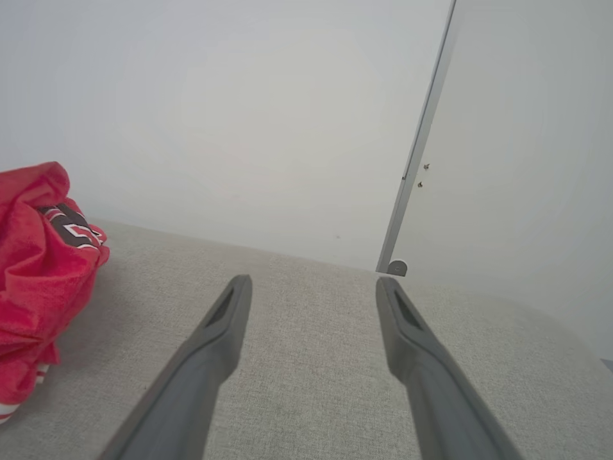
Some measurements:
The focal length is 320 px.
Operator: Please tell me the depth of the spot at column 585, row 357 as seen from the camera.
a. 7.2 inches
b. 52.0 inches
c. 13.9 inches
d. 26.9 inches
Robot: c.
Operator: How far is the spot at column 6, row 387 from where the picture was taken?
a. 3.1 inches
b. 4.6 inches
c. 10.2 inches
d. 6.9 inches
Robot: d.
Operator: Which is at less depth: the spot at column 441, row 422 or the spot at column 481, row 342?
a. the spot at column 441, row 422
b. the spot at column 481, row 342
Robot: a.
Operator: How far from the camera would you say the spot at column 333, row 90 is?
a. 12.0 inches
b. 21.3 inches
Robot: b.
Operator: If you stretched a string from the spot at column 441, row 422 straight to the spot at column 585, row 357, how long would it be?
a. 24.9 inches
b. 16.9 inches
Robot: b.
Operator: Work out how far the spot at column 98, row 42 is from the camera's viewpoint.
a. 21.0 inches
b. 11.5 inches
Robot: a.
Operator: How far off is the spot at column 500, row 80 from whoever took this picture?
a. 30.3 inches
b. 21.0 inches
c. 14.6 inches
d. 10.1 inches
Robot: b.
